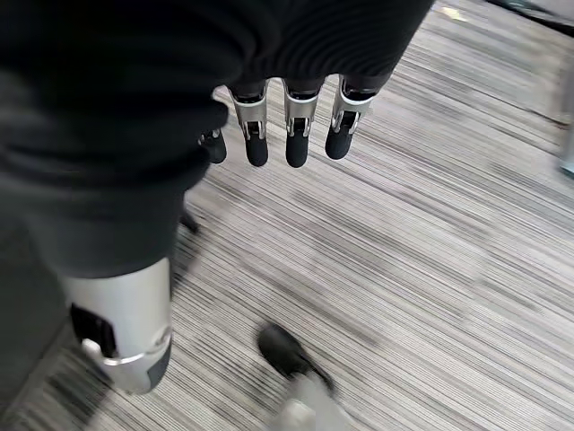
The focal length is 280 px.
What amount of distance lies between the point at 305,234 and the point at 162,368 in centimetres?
55.3

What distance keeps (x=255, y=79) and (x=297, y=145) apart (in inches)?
4.59

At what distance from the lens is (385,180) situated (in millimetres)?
668

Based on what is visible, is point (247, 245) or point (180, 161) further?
point (247, 245)

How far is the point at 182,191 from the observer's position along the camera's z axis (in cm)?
7.0

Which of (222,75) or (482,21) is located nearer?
(222,75)

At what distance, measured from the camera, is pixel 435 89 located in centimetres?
74.0

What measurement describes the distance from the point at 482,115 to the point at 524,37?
32.7 centimetres

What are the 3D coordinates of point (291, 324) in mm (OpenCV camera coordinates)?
(38, 195, 572)

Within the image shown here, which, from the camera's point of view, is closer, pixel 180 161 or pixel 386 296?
pixel 180 161

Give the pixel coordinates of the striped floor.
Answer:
(430, 233)

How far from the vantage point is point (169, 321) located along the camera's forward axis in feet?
0.273

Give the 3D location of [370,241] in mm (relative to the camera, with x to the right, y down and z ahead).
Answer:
(218, 26, 624)

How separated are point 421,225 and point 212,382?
554 mm

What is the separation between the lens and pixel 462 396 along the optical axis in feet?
1.738

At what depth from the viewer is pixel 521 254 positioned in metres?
0.608

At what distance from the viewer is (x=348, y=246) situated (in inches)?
24.45

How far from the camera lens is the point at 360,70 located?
0.302 feet
